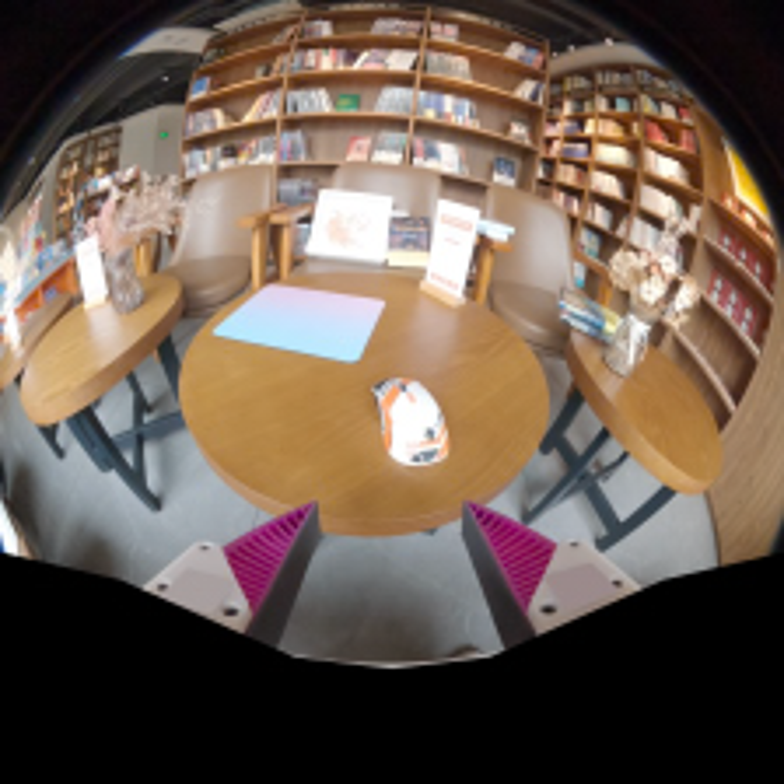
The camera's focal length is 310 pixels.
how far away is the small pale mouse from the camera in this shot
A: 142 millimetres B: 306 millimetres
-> B: 306 millimetres
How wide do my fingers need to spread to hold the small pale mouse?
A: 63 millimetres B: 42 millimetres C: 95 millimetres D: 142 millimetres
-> A: 63 millimetres
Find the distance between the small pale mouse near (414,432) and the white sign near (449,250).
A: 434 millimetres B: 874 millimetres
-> A: 434 millimetres
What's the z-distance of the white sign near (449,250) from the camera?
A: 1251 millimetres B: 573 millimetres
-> B: 573 millimetres
